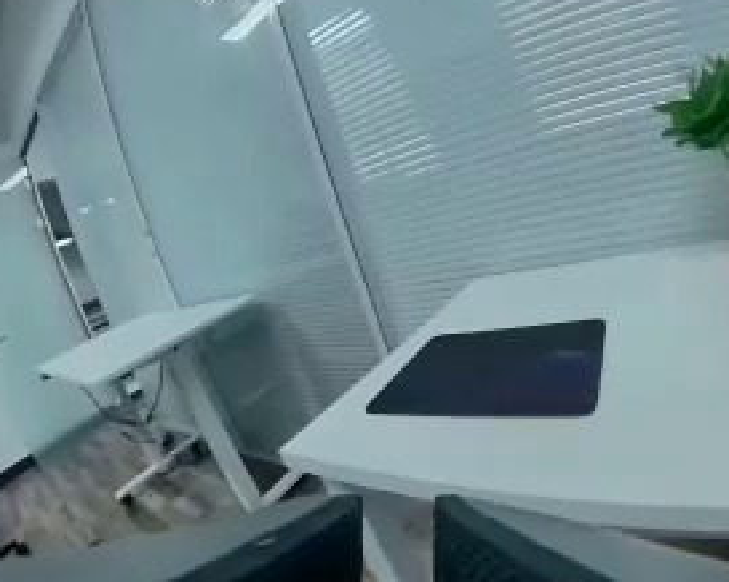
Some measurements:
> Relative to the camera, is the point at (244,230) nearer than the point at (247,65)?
no
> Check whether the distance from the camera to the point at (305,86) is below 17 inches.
no
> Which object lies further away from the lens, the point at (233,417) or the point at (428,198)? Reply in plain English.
The point at (233,417) is further away.
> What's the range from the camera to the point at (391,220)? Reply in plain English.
I'd say 40.4 inches.
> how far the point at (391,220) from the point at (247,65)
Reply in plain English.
Around 26.0 inches.
